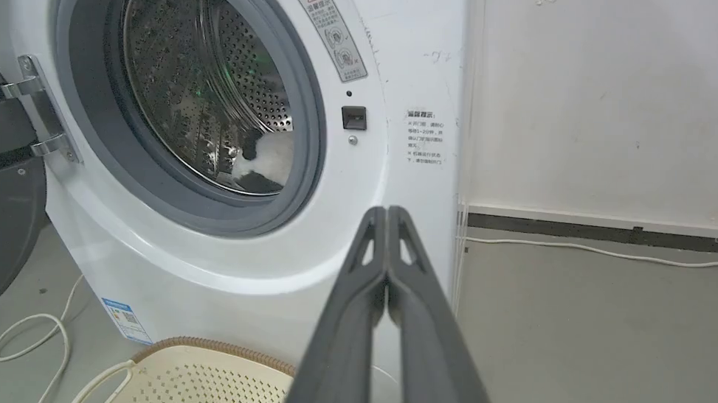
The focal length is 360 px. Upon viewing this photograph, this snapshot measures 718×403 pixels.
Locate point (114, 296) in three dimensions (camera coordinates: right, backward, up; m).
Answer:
(-0.429, -0.644, -0.167)

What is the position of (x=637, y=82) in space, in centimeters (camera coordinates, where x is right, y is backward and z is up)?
(52.5, -65.9, 22.7)

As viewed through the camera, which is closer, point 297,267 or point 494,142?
point 297,267

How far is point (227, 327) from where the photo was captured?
1.824ft

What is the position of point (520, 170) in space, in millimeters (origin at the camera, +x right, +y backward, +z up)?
(365, -803, 71)

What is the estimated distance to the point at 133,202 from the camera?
0.534m

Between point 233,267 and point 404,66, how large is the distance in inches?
14.17

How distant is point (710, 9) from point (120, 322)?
118.6cm

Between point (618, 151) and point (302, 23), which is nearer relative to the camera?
point (302, 23)

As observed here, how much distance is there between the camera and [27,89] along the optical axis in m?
0.467

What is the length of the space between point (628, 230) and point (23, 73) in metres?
1.084

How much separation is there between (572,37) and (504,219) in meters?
0.402

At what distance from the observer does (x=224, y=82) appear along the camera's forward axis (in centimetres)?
50.8

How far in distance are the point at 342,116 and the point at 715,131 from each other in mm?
756

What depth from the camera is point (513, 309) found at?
70.0 centimetres

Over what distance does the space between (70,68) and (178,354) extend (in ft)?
1.319

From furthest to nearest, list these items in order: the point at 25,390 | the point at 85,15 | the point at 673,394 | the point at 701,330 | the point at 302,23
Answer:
the point at 25,390, the point at 701,330, the point at 673,394, the point at 85,15, the point at 302,23

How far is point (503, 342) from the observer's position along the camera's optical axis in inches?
25.44

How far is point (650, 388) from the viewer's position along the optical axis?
1.762ft

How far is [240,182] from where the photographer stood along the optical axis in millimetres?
580

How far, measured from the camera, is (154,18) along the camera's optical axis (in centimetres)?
47.6

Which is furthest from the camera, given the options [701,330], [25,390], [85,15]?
[25,390]

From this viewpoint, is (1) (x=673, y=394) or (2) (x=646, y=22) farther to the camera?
(2) (x=646, y=22)
